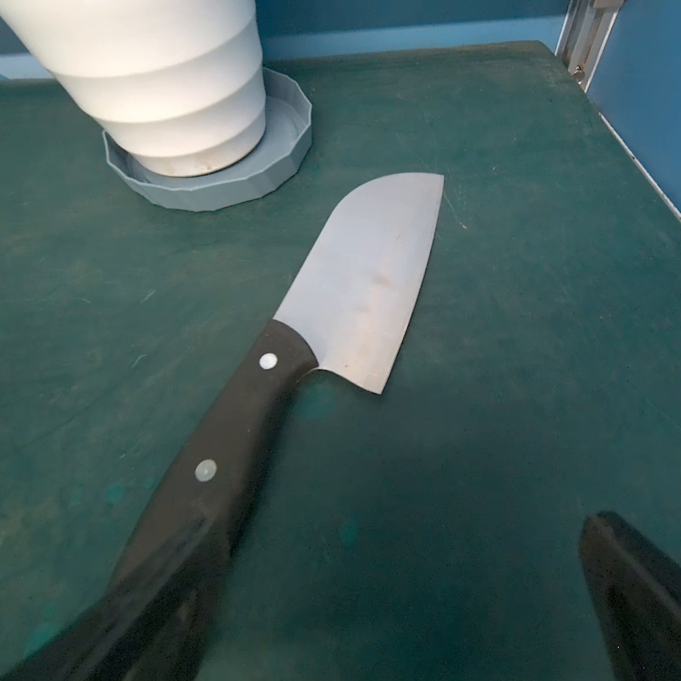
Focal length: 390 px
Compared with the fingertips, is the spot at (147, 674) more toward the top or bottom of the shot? The spot at (147, 674) is nearer the bottom of the shot than the fingertips.
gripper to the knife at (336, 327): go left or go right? The knife at (336, 327)? left.
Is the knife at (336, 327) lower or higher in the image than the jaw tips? In the image, the knife at (336, 327) appears higher than the jaw tips.
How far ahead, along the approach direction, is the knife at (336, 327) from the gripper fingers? Looks like 0.120 m.
